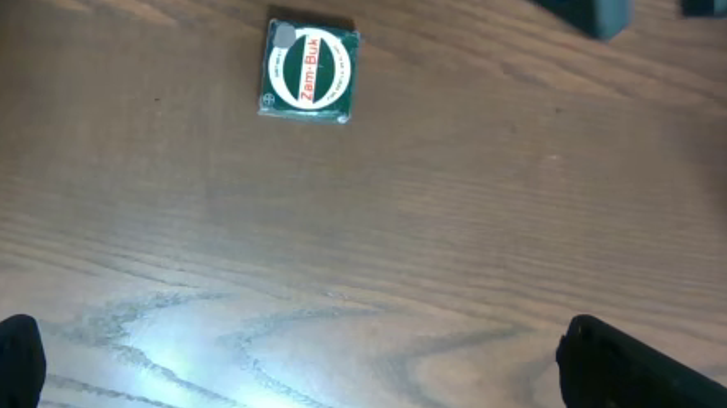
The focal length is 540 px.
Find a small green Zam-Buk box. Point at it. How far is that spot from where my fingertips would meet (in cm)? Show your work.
Where the fingertips would meet: pixel (292, 348), depth ≈ 9.5 cm
Small green Zam-Buk box: pixel (313, 51), depth ≈ 36.3 cm
Ahead = object depth - fingertip depth = 36.3 - 9.5 = 26.8 cm
Right of the fingertips ≈ 1.2 cm
Down from the fingertips ≈ -10.7 cm
Distance = √(ahead² + right² + down²) = √(26.8² + 1.2² + (-10.7)²) = 28.9 cm
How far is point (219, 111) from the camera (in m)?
0.378
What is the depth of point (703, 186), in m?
0.409
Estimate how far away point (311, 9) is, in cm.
39.0
